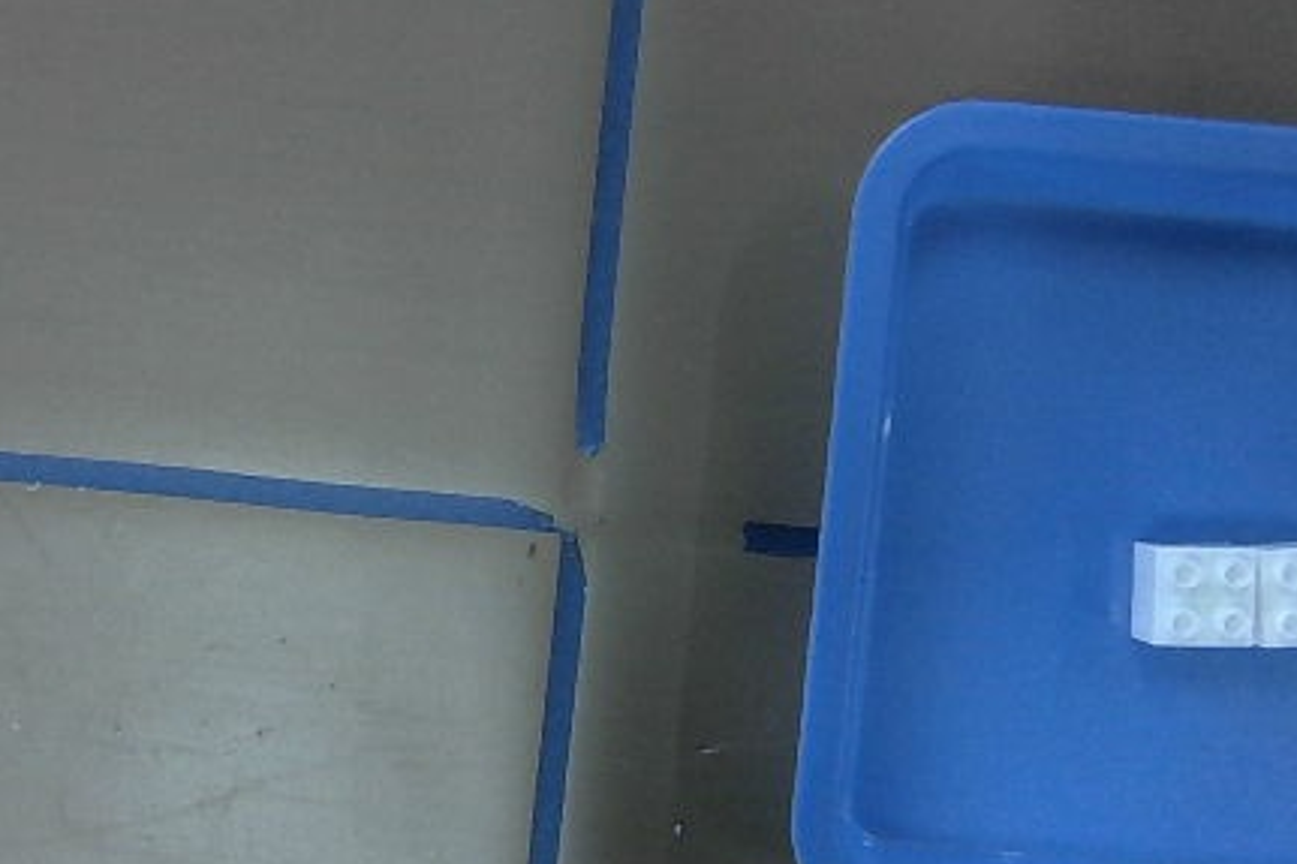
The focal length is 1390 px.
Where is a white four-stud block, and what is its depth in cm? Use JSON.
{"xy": [1280, 597], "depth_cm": 44.7}
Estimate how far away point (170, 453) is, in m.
0.476
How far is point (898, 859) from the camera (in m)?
0.468
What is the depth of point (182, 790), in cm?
48.3
